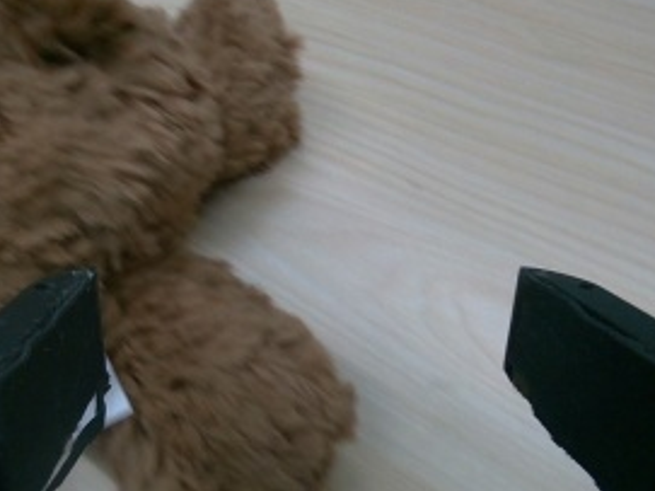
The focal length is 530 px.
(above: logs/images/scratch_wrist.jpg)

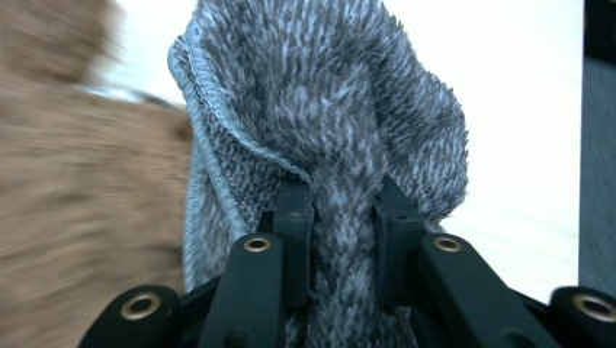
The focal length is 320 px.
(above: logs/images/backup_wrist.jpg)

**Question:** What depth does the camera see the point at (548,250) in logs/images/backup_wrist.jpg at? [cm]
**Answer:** 20.2 cm

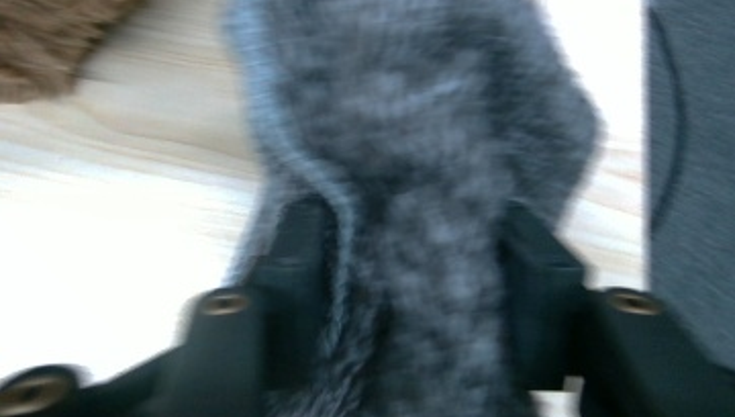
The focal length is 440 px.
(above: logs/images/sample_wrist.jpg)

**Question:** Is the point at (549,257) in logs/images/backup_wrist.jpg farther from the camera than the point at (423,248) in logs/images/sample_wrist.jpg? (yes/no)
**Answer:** Yes

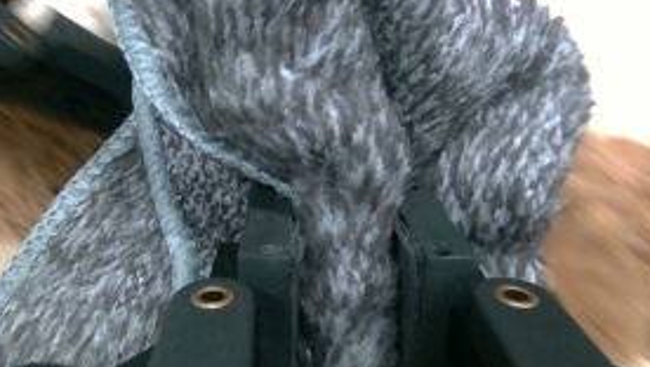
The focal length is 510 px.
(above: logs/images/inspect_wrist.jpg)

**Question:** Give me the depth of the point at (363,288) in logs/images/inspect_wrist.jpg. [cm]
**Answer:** 8.5 cm

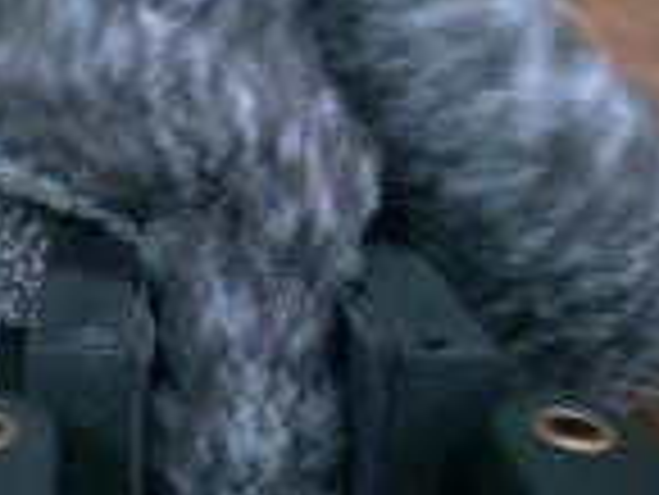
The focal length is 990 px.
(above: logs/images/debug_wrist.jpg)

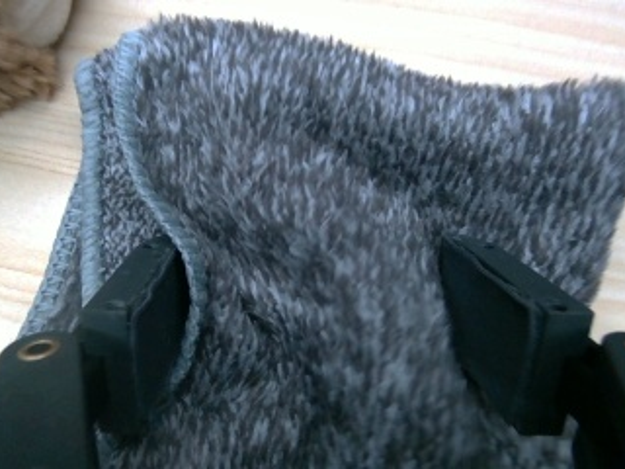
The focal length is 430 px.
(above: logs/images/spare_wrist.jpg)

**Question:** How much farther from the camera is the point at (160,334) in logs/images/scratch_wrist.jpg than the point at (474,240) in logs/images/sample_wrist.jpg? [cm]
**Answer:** 6.3 cm

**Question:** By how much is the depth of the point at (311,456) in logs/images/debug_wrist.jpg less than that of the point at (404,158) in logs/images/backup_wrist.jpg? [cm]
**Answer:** 2.8 cm

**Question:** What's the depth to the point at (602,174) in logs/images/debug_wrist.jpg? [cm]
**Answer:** 9.5 cm

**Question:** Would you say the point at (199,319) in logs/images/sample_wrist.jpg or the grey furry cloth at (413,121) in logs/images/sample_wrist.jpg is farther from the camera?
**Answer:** The grey furry cloth at (413,121) in logs/images/sample_wrist.jpg

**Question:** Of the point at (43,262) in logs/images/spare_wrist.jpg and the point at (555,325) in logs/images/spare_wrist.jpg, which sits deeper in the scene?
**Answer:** The point at (43,262) in logs/images/spare_wrist.jpg

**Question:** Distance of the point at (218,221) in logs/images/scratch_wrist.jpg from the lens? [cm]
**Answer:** 22.6 cm

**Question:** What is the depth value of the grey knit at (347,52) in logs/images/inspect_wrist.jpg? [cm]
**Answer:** 8.9 cm

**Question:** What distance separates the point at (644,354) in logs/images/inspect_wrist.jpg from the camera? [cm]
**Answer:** 21.0 cm

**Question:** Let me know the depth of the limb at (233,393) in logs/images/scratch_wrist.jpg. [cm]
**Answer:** 14.5 cm

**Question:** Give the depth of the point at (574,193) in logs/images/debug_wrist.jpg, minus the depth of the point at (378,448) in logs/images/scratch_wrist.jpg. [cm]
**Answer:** -8.5 cm

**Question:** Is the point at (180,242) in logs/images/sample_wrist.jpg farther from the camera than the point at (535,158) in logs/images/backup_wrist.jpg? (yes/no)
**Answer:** No

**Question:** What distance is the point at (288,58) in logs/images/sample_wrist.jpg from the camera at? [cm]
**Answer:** 9.3 cm

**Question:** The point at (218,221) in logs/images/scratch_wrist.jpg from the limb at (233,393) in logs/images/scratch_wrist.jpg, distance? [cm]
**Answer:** 9.9 cm

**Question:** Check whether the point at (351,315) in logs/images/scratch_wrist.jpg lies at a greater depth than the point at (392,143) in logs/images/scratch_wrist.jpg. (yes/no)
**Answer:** No

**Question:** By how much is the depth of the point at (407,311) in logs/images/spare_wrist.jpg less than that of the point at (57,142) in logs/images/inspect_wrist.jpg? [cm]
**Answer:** 9.9 cm

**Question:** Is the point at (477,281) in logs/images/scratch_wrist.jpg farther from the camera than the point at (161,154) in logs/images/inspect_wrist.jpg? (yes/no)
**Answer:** Yes

